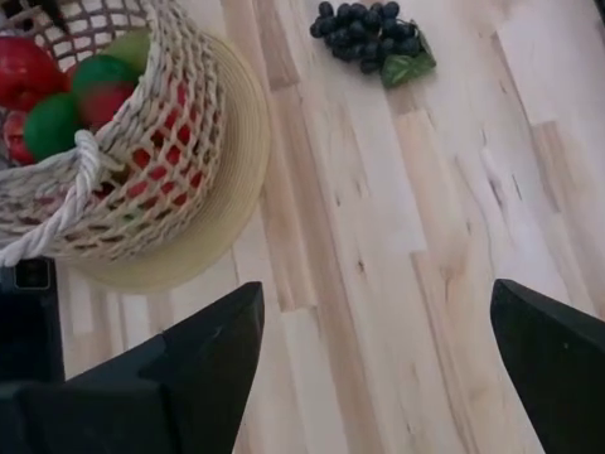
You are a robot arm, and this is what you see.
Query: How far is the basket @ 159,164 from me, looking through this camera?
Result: around 37.7 cm
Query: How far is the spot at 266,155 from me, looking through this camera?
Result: around 49.6 cm
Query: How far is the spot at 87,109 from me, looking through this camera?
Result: around 46.8 cm
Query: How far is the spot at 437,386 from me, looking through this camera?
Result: around 39.1 cm
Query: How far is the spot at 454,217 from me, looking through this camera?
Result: around 40.8 cm
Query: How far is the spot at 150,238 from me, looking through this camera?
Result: around 45.5 cm
